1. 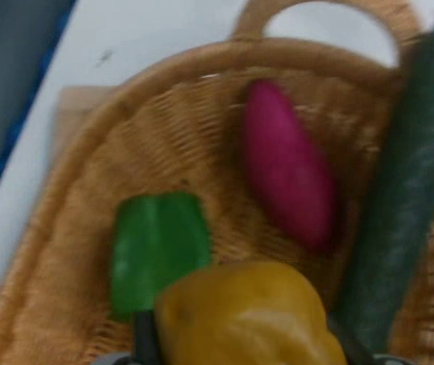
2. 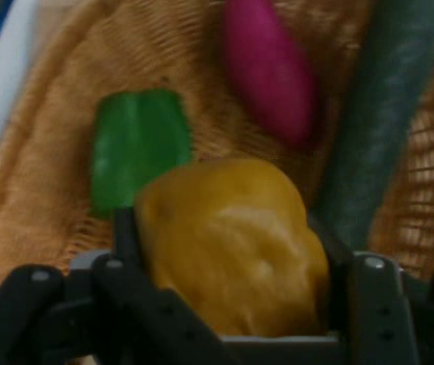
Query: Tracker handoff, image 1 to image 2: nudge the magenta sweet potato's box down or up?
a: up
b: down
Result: a
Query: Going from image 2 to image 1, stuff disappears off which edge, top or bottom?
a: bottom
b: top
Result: a
